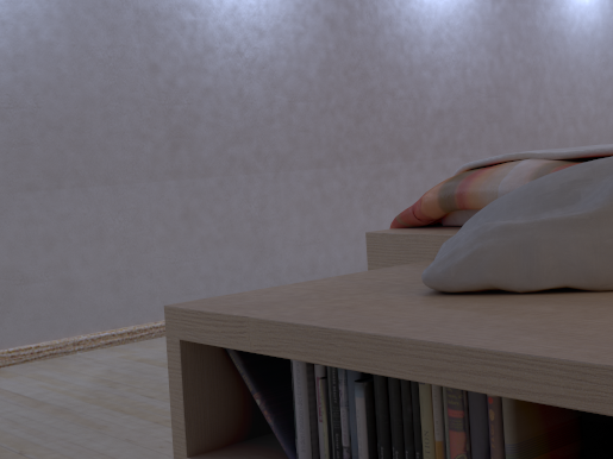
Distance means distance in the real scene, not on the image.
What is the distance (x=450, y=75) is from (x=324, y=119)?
0.68 meters

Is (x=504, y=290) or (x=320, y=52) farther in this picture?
(x=320, y=52)

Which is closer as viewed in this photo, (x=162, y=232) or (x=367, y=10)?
(x=162, y=232)

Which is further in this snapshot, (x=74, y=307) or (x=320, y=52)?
(x=320, y=52)

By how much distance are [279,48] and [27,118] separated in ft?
3.06

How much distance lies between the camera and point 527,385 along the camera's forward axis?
119 cm

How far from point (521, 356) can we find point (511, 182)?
0.99 metres

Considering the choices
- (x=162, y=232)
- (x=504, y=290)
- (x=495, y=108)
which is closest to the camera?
(x=504, y=290)

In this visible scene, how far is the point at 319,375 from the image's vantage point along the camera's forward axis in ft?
5.38

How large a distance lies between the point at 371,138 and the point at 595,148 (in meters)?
1.68

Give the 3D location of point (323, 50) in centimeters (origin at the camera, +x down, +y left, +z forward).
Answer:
(-64, -6, 373)

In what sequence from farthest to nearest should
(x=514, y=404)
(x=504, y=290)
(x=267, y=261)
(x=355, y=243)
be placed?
(x=355, y=243), (x=267, y=261), (x=504, y=290), (x=514, y=404)

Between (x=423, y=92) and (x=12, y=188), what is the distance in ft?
5.46

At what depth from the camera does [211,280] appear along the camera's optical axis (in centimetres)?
347

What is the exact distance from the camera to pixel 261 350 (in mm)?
1600

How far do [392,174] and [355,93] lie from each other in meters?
0.34

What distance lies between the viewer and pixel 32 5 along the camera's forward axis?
3.07 metres

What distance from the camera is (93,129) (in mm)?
3201

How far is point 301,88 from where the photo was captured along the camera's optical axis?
3.68 metres

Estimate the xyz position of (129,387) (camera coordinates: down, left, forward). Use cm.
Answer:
(38, 43, 265)

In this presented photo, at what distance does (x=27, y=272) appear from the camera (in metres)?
3.09

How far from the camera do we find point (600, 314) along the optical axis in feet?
4.61

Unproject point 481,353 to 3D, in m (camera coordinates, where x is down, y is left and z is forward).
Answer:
(0.15, -0.21, 1.25)
